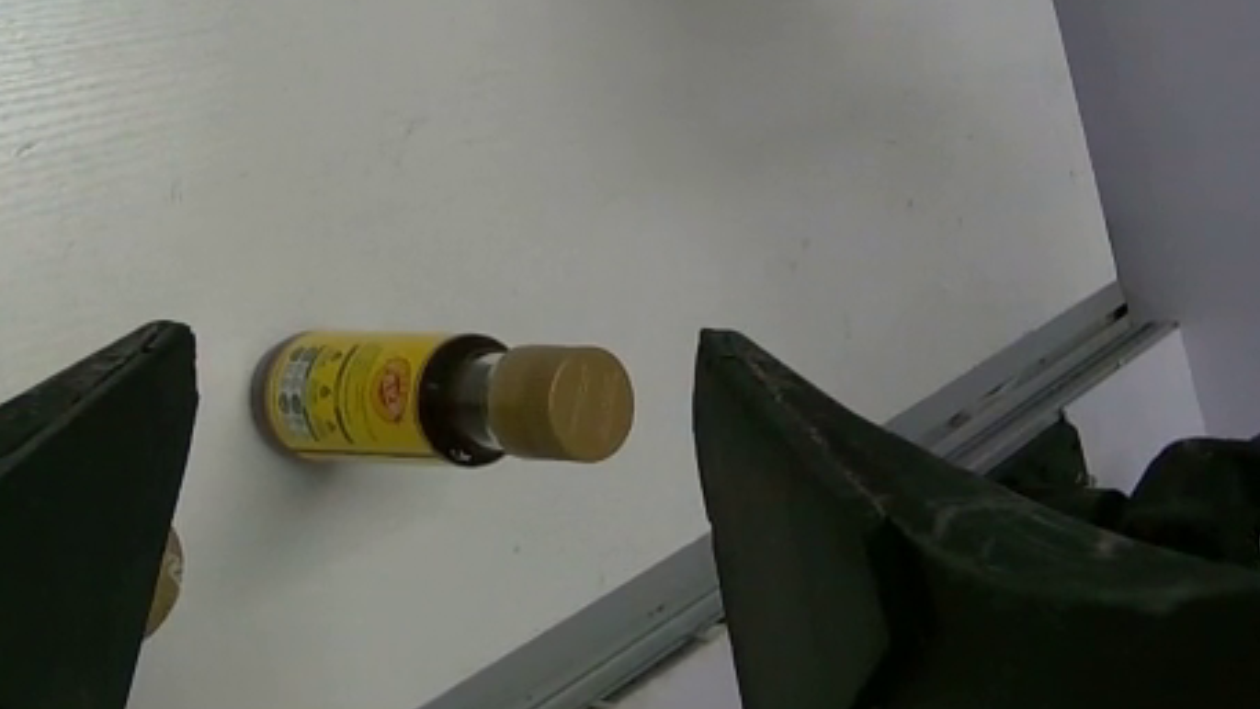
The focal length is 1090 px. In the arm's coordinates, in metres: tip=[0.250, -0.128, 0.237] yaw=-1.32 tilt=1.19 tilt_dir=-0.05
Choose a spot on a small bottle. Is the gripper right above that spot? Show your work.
Small bottle: pixel (472, 401)
Spot straight below the gripper: (19, 398)
Error right in the image ≈ 0.082 m
Error up in the image ≈ 0.000 m
Image right, in the arm's axes = (cos(yaw), sin(yaw)) = (cos(-1.32), sin(-1.32)) = (0.248, -0.969)
Image up, in the arm's axes = (-sin(yaw), cos(yaw)) = (0.969, 0.248)
Move = error right · image right + error up · image up = 0.082 · (0.248, -0.969) + 0.000 · (0.969, 0.248) = (0.020, -0.079) m
Target = tip + move = (0.250, -0.128) + (0.020, -0.079) = (0.270, -0.207) m
Length of the move = √(0.020² + (-0.079)²) = 0.081 m
Lined up (within 0.02 m)? 0.081 ≥ 0.02, so no
